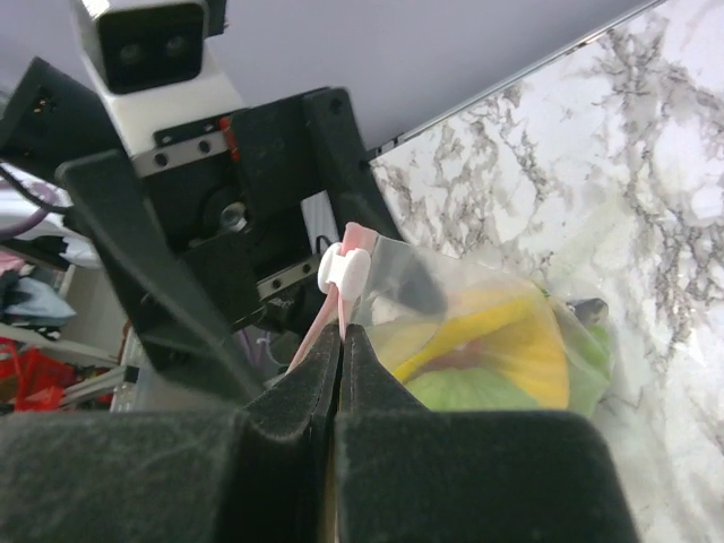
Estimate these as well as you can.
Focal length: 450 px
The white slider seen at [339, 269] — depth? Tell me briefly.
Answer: Estimated at 14 centimeters.
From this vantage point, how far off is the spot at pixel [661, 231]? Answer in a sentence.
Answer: It's roughly 38 centimeters from the lens.
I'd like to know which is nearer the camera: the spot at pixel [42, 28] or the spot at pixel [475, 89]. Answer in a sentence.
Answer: The spot at pixel [42, 28] is closest.
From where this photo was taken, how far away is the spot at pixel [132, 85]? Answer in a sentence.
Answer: I'd say 18 centimeters.
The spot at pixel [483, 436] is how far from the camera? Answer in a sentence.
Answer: Its depth is about 3 centimeters.
